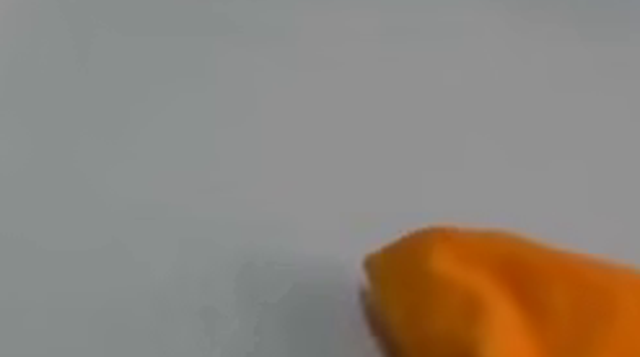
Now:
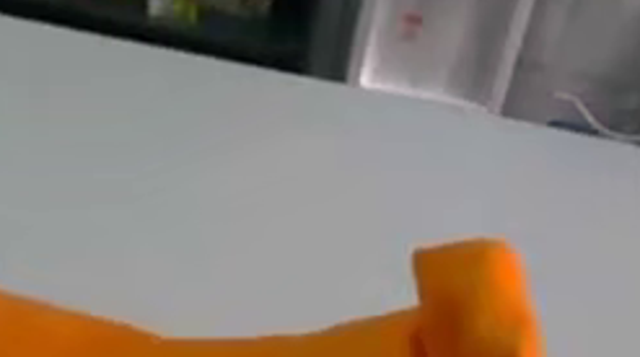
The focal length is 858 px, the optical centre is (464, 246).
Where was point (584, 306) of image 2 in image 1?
out of view
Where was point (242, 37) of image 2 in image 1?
out of view
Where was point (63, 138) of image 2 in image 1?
out of view
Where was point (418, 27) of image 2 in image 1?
out of view
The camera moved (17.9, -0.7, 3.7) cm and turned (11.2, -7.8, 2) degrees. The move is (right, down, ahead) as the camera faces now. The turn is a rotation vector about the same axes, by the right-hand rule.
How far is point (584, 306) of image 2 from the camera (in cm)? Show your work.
Same point in image 1: out of view, so can't triangulate
Estimated depth ≈ 41.5 cm
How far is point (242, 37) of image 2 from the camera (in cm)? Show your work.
Same point in image 1: out of view, so can't triangulate
Estimated depth ≈ 156.9 cm
